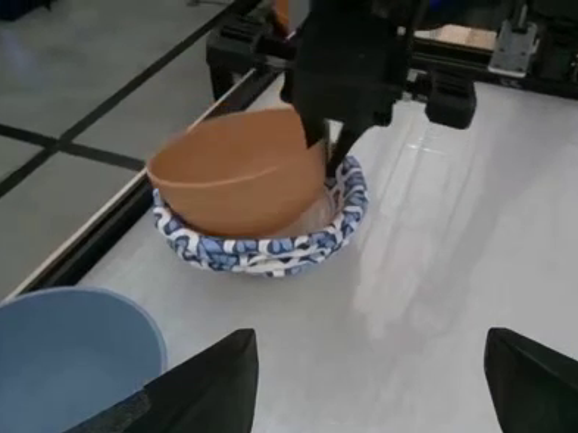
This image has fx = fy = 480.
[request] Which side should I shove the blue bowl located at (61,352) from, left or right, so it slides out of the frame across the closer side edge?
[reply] right
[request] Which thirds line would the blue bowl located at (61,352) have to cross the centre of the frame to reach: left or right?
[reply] right
